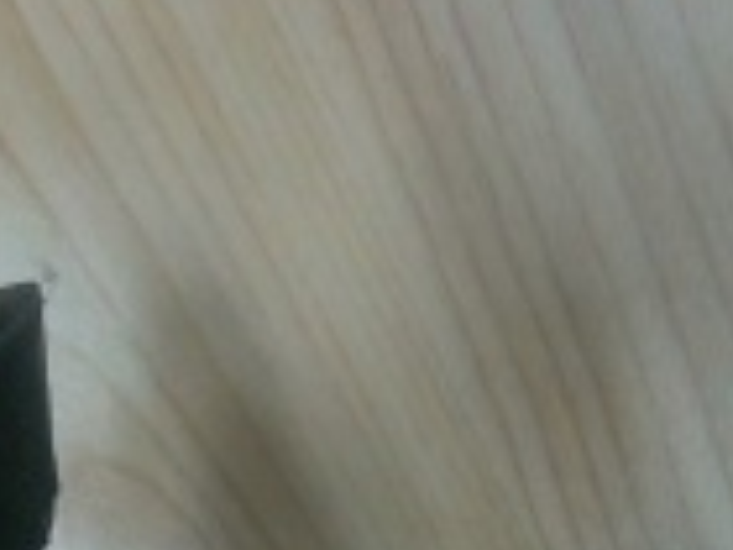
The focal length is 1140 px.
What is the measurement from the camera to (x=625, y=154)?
0.137m

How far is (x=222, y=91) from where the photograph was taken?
134 mm

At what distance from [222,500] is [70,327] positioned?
1.04 inches

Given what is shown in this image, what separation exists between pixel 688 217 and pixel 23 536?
8.5cm

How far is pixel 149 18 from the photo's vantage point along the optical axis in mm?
135

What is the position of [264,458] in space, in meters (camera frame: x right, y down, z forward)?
(-0.012, 0.021, 0.131)

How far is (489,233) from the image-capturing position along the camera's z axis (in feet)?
0.443

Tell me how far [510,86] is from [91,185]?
5.1cm

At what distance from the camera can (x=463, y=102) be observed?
0.136 metres

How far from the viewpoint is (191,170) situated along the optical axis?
13.3 centimetres

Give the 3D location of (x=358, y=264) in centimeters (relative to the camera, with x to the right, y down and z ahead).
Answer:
(-0.1, -0.1, 13.4)

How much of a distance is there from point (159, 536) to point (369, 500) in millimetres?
24

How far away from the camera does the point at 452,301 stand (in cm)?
13.4

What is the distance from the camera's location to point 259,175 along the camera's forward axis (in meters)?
0.134

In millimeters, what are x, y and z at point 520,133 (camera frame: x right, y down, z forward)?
(18, -17, 136)

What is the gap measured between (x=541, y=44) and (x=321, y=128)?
0.093 feet

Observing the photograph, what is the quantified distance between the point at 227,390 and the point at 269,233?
19mm

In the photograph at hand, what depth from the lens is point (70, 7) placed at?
0.134m
